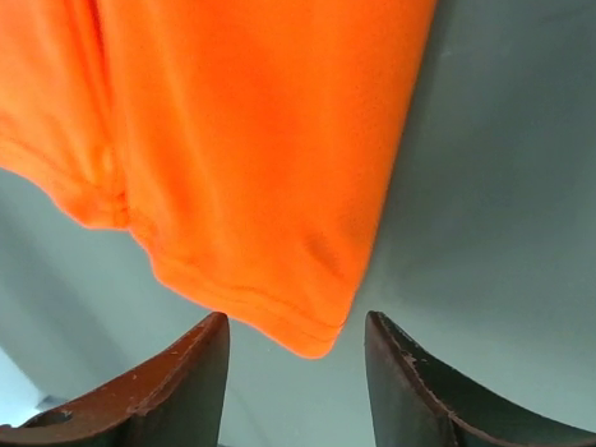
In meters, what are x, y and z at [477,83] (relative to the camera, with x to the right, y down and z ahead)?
(0.038, -0.029, 0.106)

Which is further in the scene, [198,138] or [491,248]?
[198,138]

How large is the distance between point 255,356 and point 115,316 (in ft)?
0.354

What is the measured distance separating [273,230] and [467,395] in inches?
3.30

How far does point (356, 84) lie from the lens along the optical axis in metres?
0.115

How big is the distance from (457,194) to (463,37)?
0.122 ft

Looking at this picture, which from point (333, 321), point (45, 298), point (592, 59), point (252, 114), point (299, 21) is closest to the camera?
point (592, 59)

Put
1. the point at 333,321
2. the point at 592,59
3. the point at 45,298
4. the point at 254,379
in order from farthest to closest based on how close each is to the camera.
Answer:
the point at 45,298 → the point at 254,379 → the point at 333,321 → the point at 592,59

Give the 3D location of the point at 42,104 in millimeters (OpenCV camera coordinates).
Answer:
(-92, -43, 184)

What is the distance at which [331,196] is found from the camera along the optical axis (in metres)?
0.138

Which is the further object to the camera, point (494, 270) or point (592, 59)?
point (494, 270)

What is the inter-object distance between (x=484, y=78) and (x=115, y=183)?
0.437 ft

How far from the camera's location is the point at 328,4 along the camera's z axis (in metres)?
0.109

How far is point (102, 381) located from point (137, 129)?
0.285 metres

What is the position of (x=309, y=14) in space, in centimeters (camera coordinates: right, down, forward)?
(0.3, -4.6, 11.4)

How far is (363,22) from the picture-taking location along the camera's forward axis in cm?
10.6

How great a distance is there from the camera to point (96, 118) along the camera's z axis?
0.171m

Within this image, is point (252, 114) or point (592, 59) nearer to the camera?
point (592, 59)

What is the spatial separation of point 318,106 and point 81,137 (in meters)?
0.097

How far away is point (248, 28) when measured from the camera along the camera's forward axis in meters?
0.125

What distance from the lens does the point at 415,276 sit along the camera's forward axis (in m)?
0.145

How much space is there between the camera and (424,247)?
0.138 meters

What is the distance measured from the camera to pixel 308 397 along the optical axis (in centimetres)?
22.0
